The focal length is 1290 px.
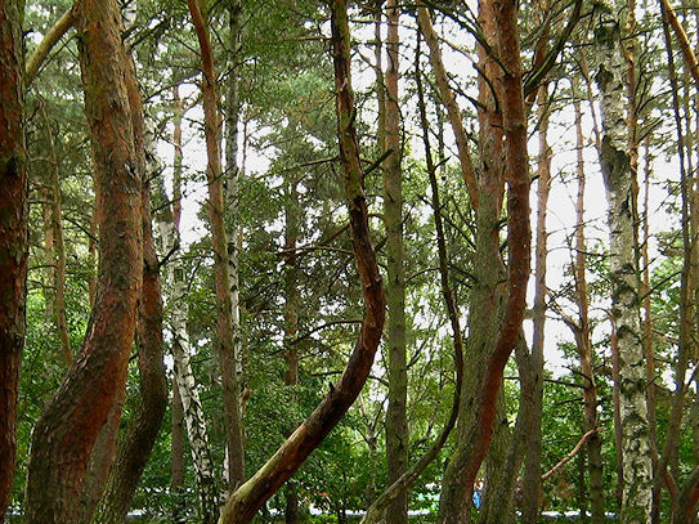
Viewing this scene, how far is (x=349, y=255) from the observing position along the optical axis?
19782 millimetres

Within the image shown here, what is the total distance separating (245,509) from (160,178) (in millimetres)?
5733

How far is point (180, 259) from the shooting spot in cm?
1677

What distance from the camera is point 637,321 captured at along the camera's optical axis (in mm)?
12648

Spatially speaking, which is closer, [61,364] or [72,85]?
[61,364]

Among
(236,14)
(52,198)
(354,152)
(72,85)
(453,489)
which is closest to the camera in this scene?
(354,152)

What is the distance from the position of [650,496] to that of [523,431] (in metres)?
4.24

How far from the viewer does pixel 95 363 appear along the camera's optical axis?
19.4ft

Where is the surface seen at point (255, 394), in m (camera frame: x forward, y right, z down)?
(23.10, -1.68, 2.39)

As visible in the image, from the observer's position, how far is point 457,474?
34.3ft

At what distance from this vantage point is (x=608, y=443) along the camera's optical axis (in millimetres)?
31494

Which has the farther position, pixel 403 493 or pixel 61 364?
pixel 61 364

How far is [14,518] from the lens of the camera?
1069 inches

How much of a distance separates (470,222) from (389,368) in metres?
5.10

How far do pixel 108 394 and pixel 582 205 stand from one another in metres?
21.0

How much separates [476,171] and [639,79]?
3.16 meters

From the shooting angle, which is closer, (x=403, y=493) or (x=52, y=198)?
(x=403, y=493)

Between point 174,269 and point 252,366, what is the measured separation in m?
6.85

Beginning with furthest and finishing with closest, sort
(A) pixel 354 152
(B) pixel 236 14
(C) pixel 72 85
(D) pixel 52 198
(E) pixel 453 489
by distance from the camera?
(C) pixel 72 85 > (D) pixel 52 198 > (B) pixel 236 14 > (E) pixel 453 489 > (A) pixel 354 152

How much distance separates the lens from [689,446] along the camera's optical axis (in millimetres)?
34267

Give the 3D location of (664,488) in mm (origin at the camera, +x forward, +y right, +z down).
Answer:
(21913, 5379, 3872)

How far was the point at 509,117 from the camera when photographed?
902 cm

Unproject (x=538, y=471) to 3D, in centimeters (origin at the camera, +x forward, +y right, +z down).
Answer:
(2786, 410, 456)
